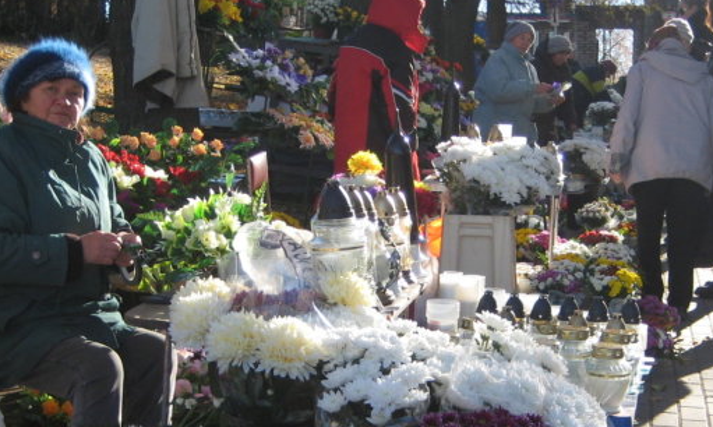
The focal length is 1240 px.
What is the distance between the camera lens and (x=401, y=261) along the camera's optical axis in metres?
4.82

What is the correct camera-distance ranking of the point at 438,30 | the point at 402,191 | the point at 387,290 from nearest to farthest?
the point at 387,290 < the point at 402,191 < the point at 438,30

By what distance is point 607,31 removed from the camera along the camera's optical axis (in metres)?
29.2

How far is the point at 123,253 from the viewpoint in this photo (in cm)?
402

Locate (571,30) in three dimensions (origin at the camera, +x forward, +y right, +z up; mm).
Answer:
(25858, 4503, 3843)

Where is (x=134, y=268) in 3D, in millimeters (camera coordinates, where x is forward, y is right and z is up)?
(4448, -791, -197)

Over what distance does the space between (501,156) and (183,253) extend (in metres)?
2.21

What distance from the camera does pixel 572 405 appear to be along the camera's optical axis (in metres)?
3.08

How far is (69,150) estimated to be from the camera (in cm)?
424

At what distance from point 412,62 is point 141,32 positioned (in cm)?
230

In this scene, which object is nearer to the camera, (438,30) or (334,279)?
(334,279)

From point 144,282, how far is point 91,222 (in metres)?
1.09

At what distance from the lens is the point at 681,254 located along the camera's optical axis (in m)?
7.35

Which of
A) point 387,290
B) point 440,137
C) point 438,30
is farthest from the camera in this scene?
point 438,30

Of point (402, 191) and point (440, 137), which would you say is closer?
point (402, 191)

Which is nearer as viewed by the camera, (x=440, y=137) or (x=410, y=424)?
(x=410, y=424)

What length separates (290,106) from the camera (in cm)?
960

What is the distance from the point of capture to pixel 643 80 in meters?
7.26

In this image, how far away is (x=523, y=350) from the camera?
3427 mm

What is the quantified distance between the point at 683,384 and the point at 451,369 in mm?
3758

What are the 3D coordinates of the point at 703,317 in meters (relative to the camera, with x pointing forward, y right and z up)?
(8.18, 2.32, -0.69)

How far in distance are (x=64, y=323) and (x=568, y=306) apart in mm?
1741

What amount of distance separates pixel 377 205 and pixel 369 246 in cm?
60
